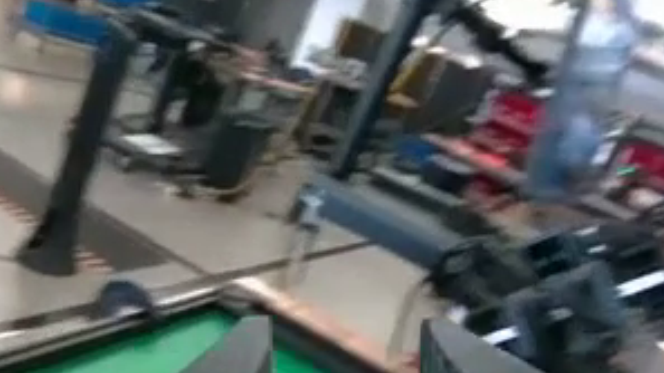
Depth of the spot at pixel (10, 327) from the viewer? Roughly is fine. Approximately 224 centimetres.
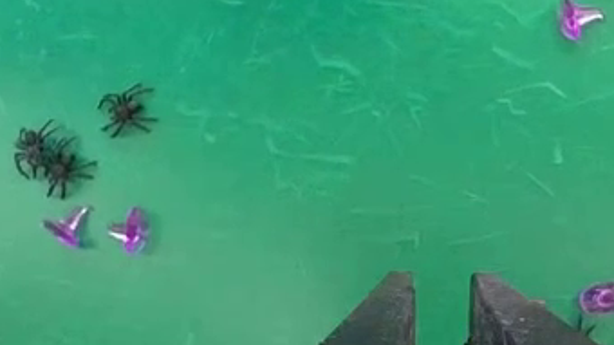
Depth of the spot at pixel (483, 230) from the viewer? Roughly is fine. Approximately 28 centimetres.
